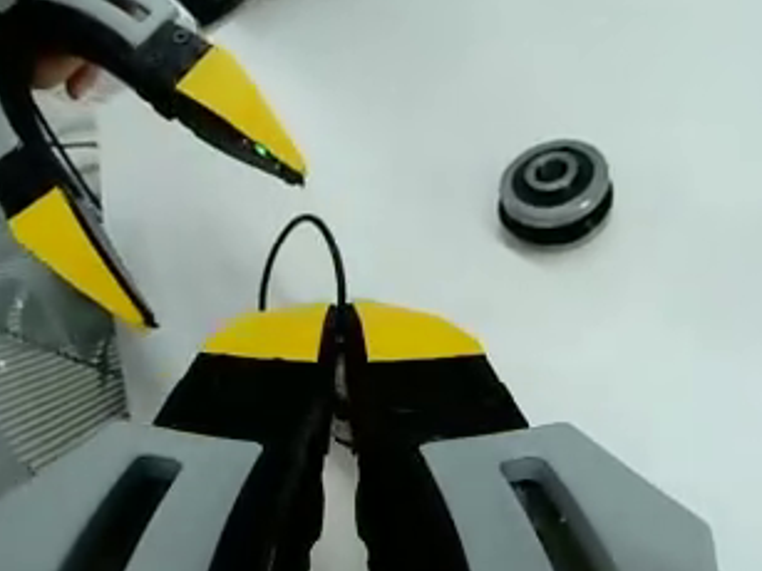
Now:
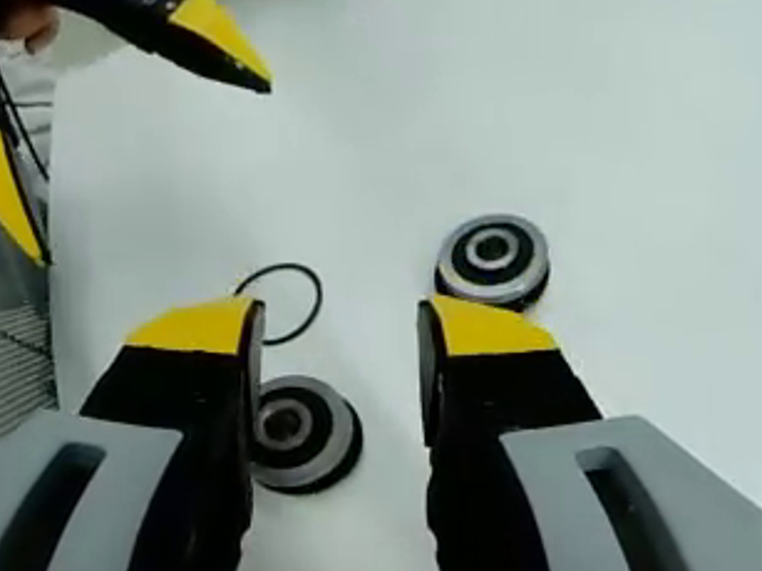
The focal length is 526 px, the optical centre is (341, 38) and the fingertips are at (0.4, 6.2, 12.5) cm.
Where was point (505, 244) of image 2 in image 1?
[564, 165]
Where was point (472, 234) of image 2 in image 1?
[530, 162]
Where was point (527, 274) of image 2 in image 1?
[590, 190]
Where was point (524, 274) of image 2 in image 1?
[587, 191]
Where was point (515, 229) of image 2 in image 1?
[572, 151]
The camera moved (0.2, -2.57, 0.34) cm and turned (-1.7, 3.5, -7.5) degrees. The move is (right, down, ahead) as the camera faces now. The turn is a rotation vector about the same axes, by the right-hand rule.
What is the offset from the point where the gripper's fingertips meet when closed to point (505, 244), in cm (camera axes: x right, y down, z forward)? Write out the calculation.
Match in image 1: (564, 165)
Lens distortion: too large to triangulate
Estimated depth ≈ 17.7 cm
Right of the camera ≈ 6.0 cm
Down from the camera ≈ 7.6 cm
From the fingertips = (right, down, depth) - fingertips = (6.0, 7.6, 17.7) - (0.4, 6.2, 12.5) = (5.6, 1.4, 5.2) cm
Between the fingers? no
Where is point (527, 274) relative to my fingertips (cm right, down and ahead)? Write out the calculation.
Match in image 1: (590, 190)
Lens distortion: too large to triangulate
Estimated depth ≈ 16.3 cm
Right of the camera ≈ 6.5 cm
Down from the camera ≈ 8.3 cm
From the fingertips = (right, down, depth) - fingertips = (6.5, 8.3, 16.3) - (0.4, 6.2, 12.5) = (6.1, 2.1, 3.8) cm
Between the fingers? no
